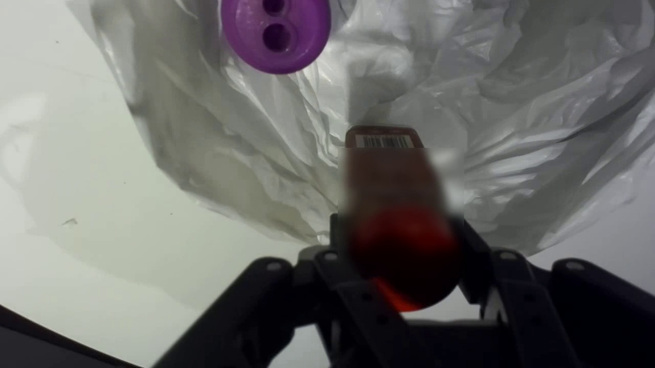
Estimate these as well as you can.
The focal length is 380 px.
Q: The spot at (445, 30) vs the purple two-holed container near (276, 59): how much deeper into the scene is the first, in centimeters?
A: 3.8 centimeters.
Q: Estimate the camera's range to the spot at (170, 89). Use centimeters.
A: 15.7 centimeters.
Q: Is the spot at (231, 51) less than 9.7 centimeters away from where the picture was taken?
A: No.
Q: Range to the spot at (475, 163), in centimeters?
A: 23.9 centimeters.
